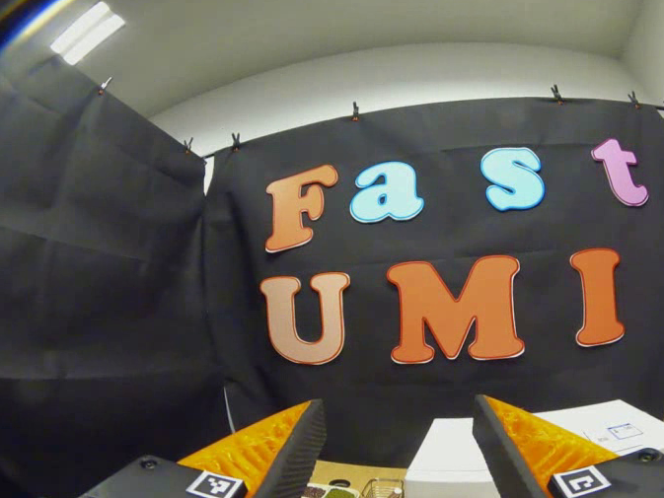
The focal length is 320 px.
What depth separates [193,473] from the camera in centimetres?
7.0

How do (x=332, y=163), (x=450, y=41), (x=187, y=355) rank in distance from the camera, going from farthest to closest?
(x=450, y=41), (x=332, y=163), (x=187, y=355)

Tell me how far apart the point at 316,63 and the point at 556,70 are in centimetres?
155.3

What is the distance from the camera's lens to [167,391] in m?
0.778

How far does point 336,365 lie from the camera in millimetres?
820

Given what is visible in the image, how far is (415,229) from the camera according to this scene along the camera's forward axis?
859mm

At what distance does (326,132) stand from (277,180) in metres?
0.285

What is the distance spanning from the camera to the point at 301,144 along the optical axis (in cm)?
118.2

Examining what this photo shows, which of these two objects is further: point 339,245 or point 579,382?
point 339,245

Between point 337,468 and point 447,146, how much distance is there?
121.7 centimetres

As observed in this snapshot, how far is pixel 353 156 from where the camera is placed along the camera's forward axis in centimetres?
105.4

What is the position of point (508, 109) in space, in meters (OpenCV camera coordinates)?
(0.591, -0.578, 0.885)

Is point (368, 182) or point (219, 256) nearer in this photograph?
point (368, 182)

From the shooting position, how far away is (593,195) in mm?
675

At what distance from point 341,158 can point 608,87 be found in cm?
187.6

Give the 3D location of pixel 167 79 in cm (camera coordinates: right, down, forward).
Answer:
(-137.0, -149.6, 188.2)

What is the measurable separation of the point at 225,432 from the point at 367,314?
73.4 centimetres

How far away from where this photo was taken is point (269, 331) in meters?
0.939

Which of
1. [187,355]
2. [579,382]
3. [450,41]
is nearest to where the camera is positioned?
[579,382]

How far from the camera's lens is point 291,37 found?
1675 millimetres

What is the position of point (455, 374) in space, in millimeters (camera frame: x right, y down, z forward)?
(302, 362, 693)

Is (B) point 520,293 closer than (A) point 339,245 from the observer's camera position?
Yes

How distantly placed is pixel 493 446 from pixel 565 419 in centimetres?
51.3
